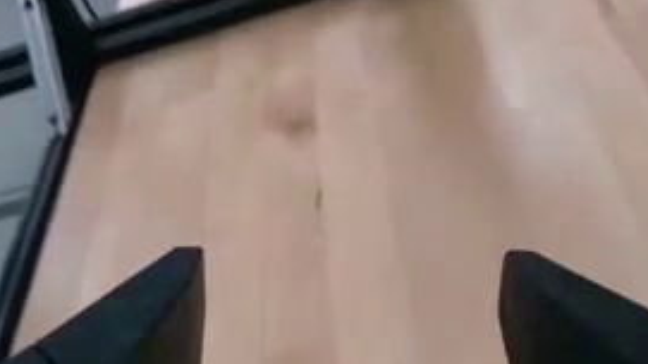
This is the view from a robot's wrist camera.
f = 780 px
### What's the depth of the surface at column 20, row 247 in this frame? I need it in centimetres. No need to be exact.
61 cm

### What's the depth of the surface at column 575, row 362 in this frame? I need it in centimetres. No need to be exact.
9 cm

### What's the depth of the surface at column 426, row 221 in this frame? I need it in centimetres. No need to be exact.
51 cm

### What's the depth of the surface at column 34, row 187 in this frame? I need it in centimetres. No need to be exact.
67 cm

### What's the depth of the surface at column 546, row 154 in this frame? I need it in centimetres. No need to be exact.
52 cm

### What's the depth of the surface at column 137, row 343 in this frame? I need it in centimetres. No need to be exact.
7 cm

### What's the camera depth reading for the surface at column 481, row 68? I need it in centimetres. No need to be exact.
61 cm

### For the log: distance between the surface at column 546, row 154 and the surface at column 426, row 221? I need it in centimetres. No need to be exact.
9 cm

